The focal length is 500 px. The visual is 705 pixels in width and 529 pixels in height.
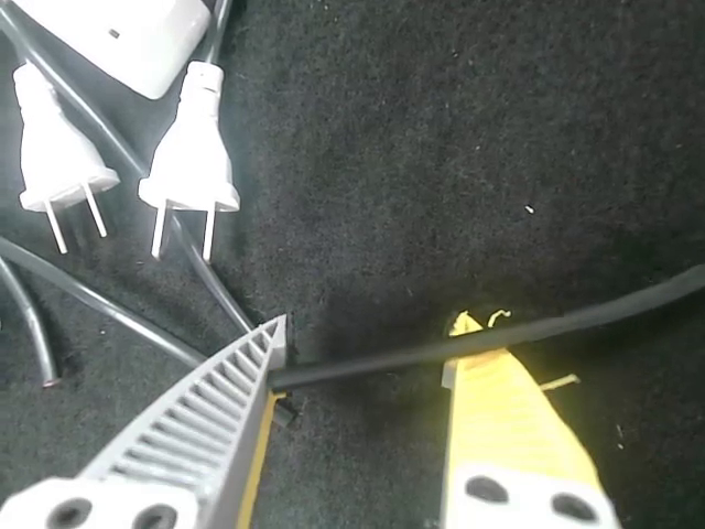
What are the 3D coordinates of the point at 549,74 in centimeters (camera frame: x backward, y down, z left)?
(-12.3, -4.5, -5.1)

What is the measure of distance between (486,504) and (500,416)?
2.2cm

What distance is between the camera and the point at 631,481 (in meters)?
0.117

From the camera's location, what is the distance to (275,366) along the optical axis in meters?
0.113

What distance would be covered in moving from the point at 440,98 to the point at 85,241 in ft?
0.352

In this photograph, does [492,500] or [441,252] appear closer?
[492,500]

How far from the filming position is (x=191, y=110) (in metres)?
0.129

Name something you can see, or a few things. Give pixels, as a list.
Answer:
- black cable [463, 345]

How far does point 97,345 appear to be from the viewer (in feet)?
0.483

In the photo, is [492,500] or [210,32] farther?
[210,32]

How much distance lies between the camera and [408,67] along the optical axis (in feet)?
0.427

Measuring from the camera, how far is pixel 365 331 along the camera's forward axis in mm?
130

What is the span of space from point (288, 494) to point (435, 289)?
0.067 meters

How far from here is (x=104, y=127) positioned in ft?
0.454

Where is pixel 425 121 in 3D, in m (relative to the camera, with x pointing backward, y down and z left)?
(-0.128, -0.035, -0.022)

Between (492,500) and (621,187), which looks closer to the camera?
(492,500)

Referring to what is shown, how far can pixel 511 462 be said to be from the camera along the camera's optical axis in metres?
0.082

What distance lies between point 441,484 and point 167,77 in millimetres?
125
